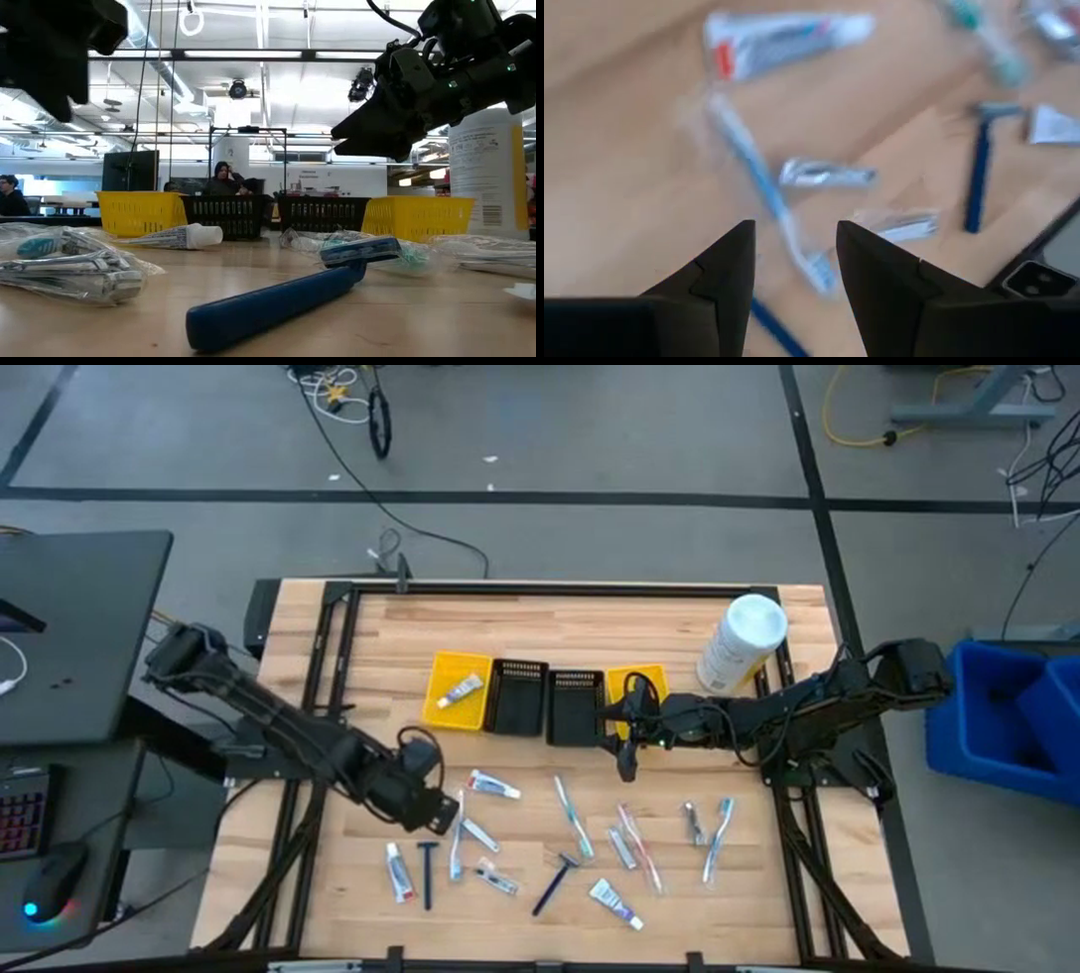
Q: How far away does the wrapped blue toothbrush located at (764, 189) sit from the point where this was shot, in inches?
A: 8.4
Q: Sighting down the gripper, is the wrapped blue toothbrush located at (764, 189) within 0.6 inches of that line?
A: nope
